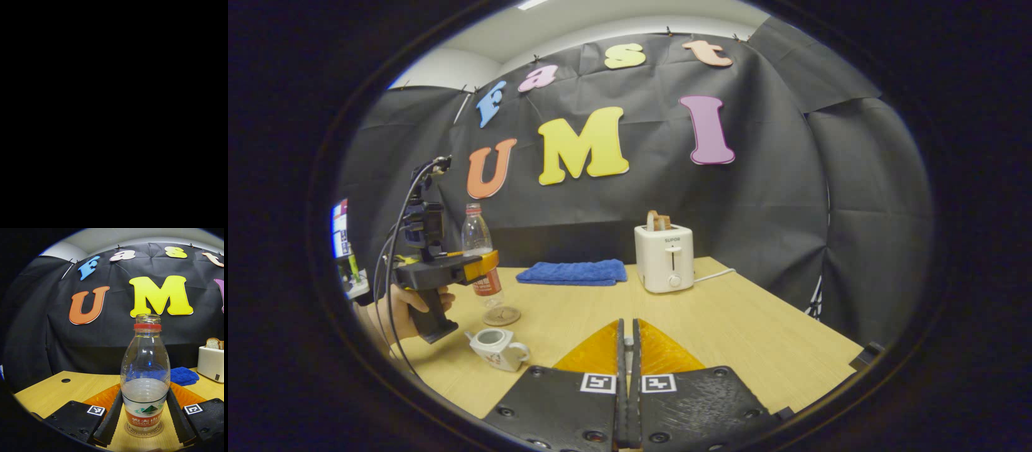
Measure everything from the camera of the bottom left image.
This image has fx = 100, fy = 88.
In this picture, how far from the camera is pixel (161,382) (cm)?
8.4 centimetres, roughly.
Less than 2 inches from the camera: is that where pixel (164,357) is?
No.
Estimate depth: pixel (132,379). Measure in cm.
Depth: 9.2 centimetres.
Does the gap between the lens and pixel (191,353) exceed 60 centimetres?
No.
